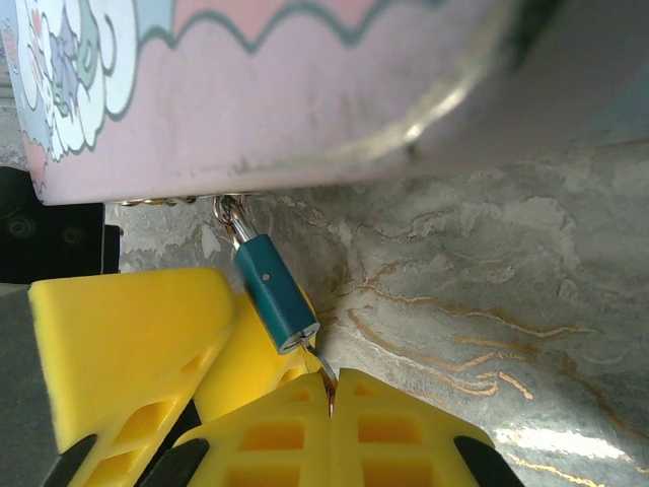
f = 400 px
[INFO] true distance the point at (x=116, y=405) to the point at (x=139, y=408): 13 millimeters
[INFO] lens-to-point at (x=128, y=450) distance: 83 millimeters
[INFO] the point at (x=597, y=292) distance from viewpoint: 79 millimeters
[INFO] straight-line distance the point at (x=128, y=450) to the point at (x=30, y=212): 105 millimeters
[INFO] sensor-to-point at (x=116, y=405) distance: 71 millimeters
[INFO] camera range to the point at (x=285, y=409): 74 millimeters
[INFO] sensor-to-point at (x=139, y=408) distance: 82 millimeters
